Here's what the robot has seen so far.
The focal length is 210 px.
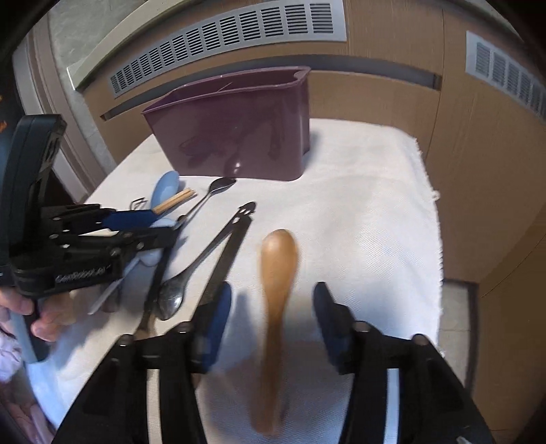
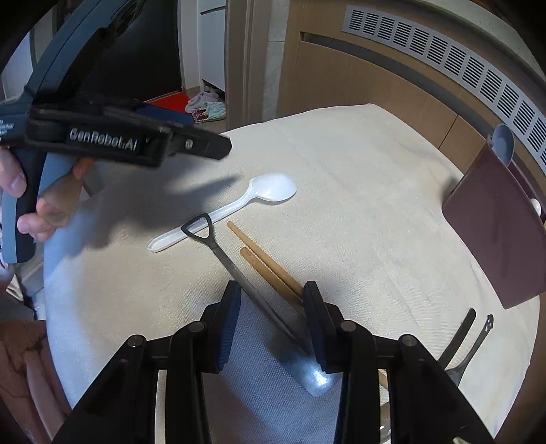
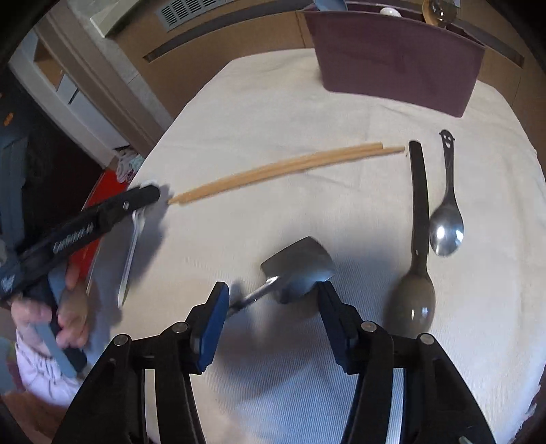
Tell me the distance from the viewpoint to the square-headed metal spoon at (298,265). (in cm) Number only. 12.4
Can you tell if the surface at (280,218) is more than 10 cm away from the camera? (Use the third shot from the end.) yes
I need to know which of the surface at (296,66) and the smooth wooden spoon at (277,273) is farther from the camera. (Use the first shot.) surface at (296,66)
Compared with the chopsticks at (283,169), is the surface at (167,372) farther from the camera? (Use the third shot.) no
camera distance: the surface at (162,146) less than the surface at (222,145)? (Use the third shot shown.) no
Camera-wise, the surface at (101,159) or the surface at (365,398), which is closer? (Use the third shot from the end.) surface at (365,398)
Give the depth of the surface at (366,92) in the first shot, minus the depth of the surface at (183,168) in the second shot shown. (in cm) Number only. 5.8
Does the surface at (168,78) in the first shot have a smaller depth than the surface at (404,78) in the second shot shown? no
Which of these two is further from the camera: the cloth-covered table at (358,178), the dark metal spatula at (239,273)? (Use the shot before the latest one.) cloth-covered table
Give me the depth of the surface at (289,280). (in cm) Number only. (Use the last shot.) 12.2
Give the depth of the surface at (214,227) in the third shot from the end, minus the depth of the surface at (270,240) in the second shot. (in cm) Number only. 3.7
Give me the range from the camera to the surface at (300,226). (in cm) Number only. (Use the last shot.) 14.1
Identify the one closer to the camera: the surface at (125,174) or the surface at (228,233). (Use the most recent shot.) surface at (228,233)
